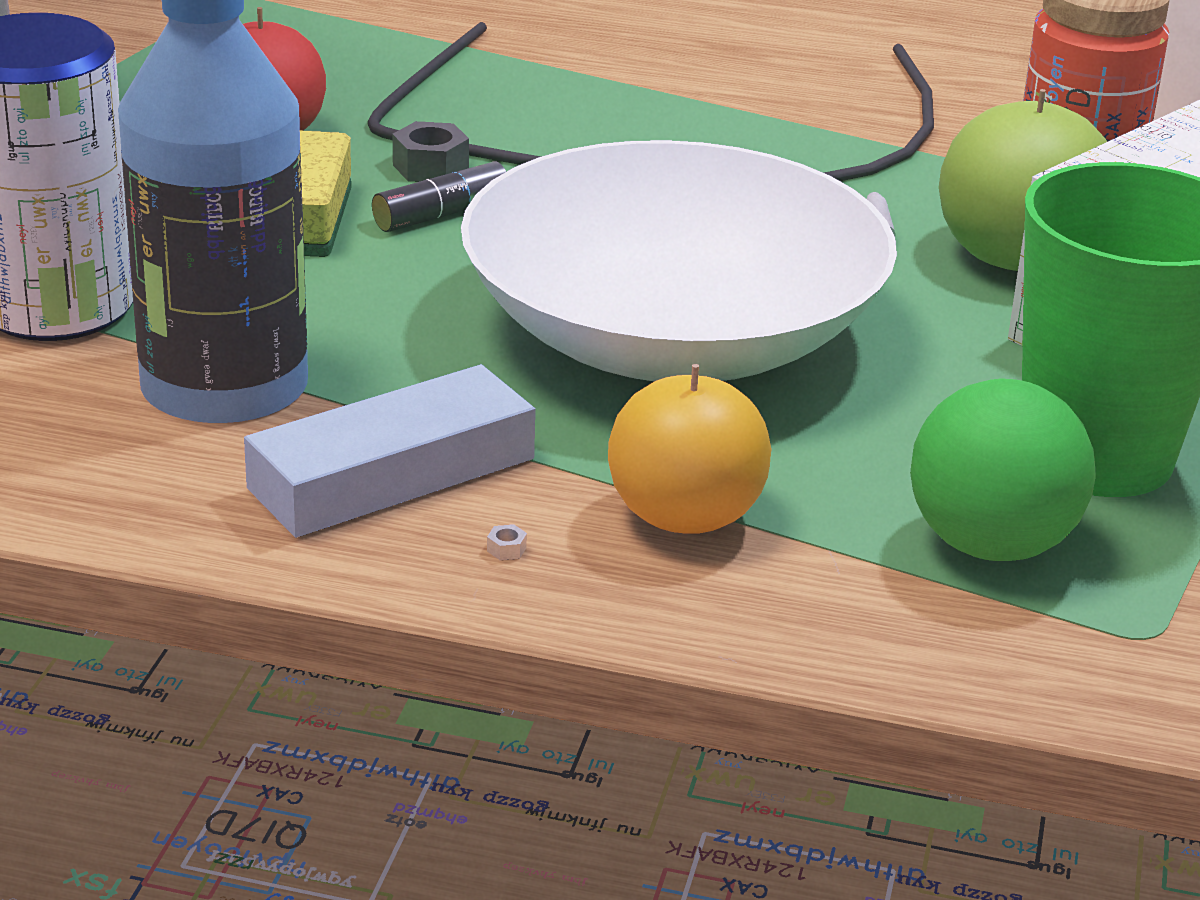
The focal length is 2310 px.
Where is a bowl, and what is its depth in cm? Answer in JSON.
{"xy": [677, 256], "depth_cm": 103.2}
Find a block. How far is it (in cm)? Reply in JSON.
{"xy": [388, 449], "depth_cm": 85.9}
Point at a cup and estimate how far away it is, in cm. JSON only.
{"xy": [1116, 311], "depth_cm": 84.1}
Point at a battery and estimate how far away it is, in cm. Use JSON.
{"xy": [432, 197], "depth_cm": 105.9}
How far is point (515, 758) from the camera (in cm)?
169.8
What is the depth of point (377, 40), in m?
1.249
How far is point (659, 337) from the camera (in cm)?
89.0
